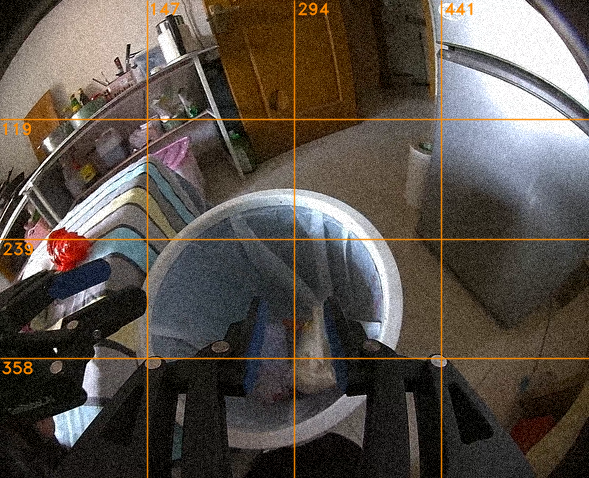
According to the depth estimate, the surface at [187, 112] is 98.0 cm from the camera.
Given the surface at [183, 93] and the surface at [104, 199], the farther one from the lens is the surface at [183, 93].
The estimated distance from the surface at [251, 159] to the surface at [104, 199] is 93.1 cm.
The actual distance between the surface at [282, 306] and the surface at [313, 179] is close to 81.4 cm.
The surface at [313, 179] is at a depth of 103.5 cm.
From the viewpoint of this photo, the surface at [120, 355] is 12.9 cm away.
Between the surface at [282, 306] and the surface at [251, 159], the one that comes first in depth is the surface at [282, 306].
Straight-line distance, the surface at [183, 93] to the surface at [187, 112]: 12.0 cm.
